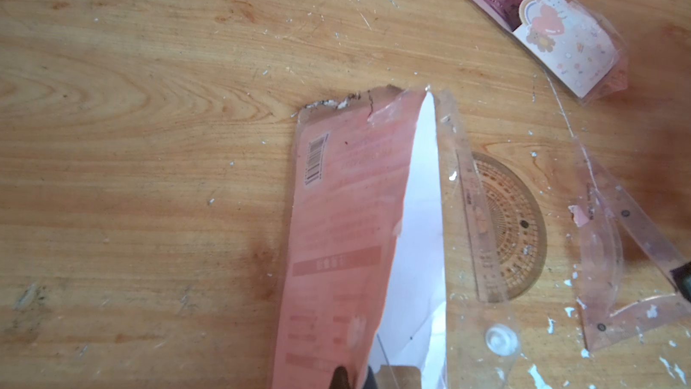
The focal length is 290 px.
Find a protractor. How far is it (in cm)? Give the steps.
Pixel: (513, 205)
Opposite edges: (502, 164), (531, 286)
Size in pixels = √((531 - 502)² + (286 - 164)²) = 125 px
Actual size ≈ 8.1 cm
Distance = focal length × actual size / size in pixels = 290 × 8.1 / 125 = 18.8 cm
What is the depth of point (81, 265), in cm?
13.9
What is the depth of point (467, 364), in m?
0.16
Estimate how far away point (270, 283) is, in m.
0.15
